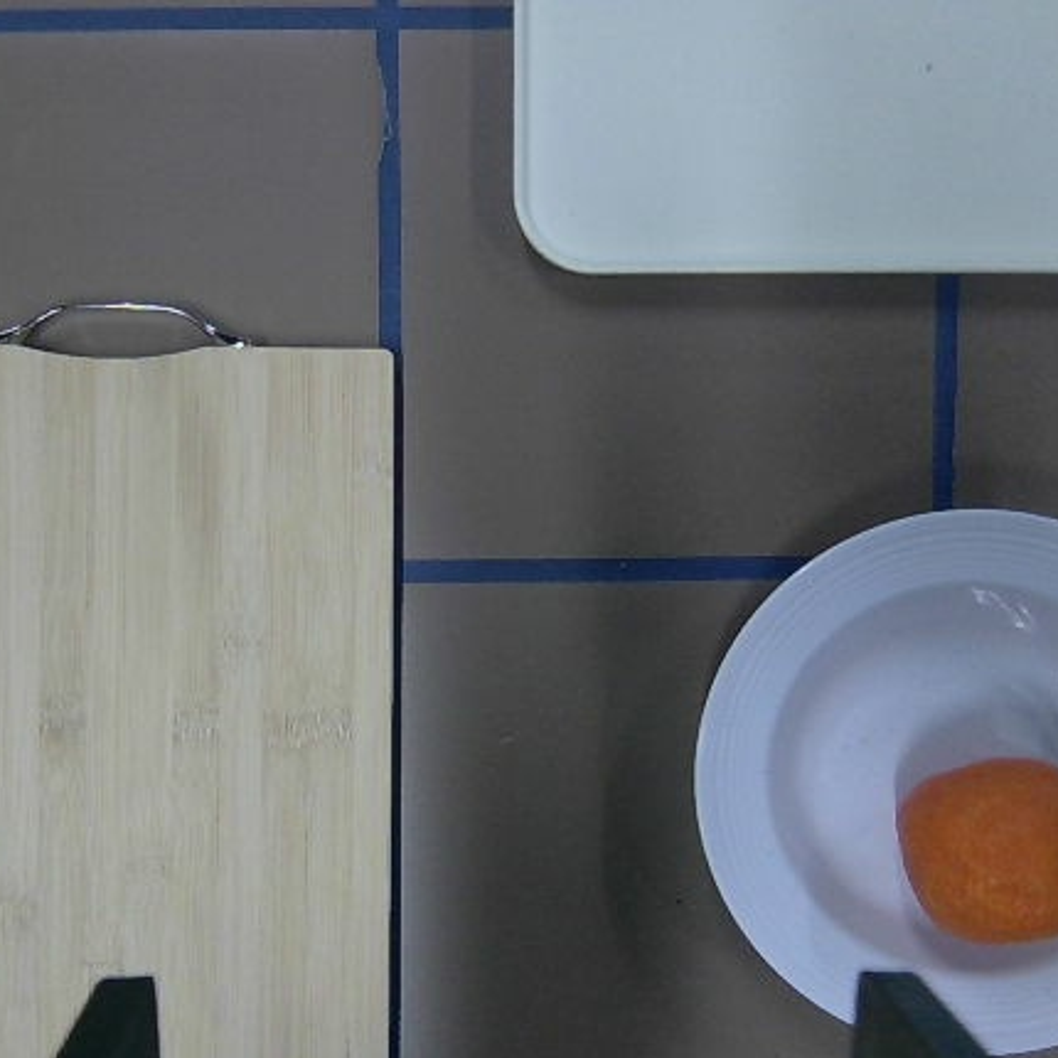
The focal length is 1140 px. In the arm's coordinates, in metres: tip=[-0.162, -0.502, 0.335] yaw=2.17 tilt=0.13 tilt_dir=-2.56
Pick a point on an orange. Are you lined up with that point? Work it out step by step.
Orange: at (1000, 835)
Spot straight below the gripper: (442, 740)
Gap right in the image ~ 0.221 m
Gap up in the image ~ -0.037 m
Image right, in the arm's axes = (cos(yaw), sin(yaw)) = (cos(2.17), sin(2.17)) = (-0.564, 0.826)
Image up, in the arm's axes = (-sin(yaw), cos(yaw)) = (-0.826, -0.564)
Move = gap right * image right + gap up * image up = 0.221 * (-0.564, 0.826) + (-0.037) * (-0.826, -0.564) = (-0.094, 0.203) m
Goal = tip + move = (-0.162, -0.502) + (-0.094, 0.203) = (-0.256, -0.299) m
Distance to move = sqrt((-0.094)**2 + 0.203**2) = 0.224 m
Lined up (within 0.02 m)? 0.224 >= 0.02, so no
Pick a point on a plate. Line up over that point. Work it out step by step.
Plate: at (946, 640)
Spot straight below the gripper: (442, 740)
Gap right in the image ~ 0.216 m
Gap up in the image ~ 0.040 m
Image right, in the arm's axes = (cos(yaw), sin(yaw)) = (cos(2.17), sin(2.17)) = (-0.564, 0.826)
Image up, in the arm's axes = (-sin(yaw), cos(yaw)) = (-0.826, -0.564)
Move = gap right * image right + gap up * image up = 0.216 * (-0.564, 0.826) + 0.040 * (-0.826, -0.564) = (-0.155, 0.156) m
Goal = tip + move = (-0.162, -0.502) + (-0.155, 0.156) = (-0.317, -0.346) m
Distance to move = sqrt((-0.155)**2 + 0.156**2) = 0.220 m
Lined up already (within 0.02 m)? 0.220 >= 0.02, so no
